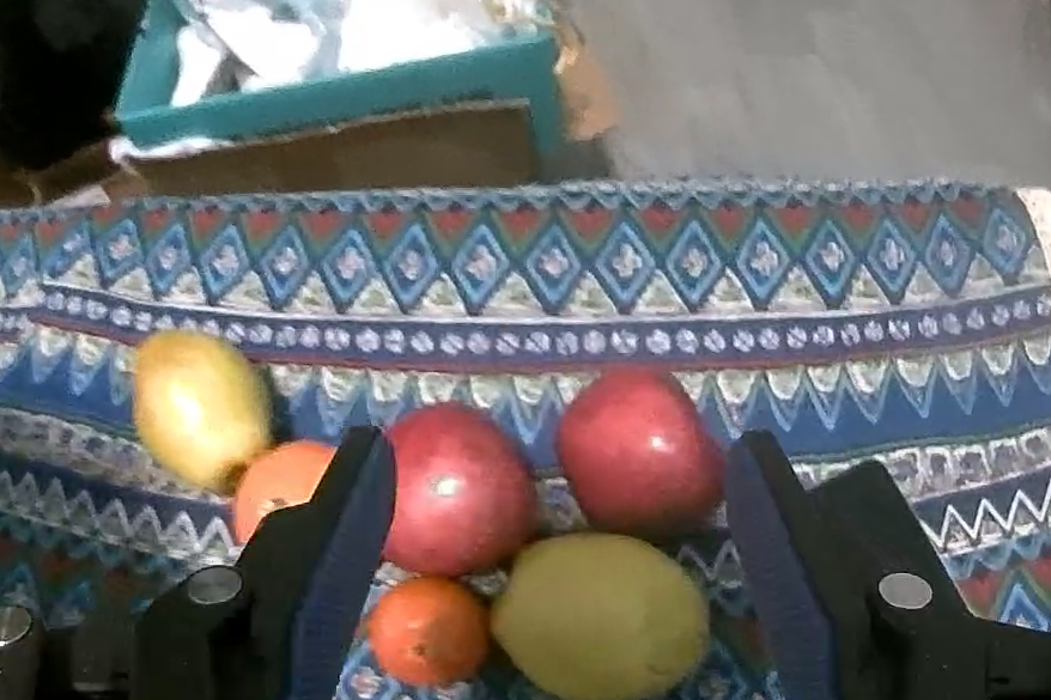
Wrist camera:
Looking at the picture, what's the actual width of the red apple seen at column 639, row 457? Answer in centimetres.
5.8 cm.

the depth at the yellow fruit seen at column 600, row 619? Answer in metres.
0.236 m.

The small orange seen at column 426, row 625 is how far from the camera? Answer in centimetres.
24.8 cm.

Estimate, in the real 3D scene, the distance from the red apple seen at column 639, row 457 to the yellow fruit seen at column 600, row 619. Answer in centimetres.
6.3 cm.

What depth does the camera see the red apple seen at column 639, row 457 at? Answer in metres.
0.268 m.

